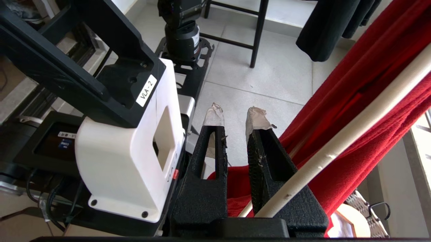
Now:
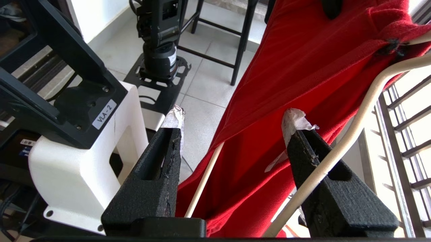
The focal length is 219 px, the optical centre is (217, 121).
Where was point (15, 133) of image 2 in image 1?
[52, 126]
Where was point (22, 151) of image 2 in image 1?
[60, 143]
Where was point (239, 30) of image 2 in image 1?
[256, 9]
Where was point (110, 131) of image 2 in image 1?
[153, 110]
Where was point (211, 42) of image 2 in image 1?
[226, 25]
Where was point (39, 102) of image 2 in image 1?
[84, 75]
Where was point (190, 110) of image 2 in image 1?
[211, 96]
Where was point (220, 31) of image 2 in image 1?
[234, 12]
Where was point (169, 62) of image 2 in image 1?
[193, 42]
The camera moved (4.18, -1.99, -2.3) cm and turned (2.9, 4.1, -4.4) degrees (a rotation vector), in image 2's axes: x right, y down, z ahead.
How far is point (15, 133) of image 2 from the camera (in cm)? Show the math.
In image 1: (52, 126)
Lens distortion: too large to triangulate
Depth by eye ~ 43.0 cm
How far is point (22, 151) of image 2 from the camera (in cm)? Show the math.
In image 1: (60, 143)
Lens distortion: too large to triangulate
Depth by eye ~ 41.7 cm
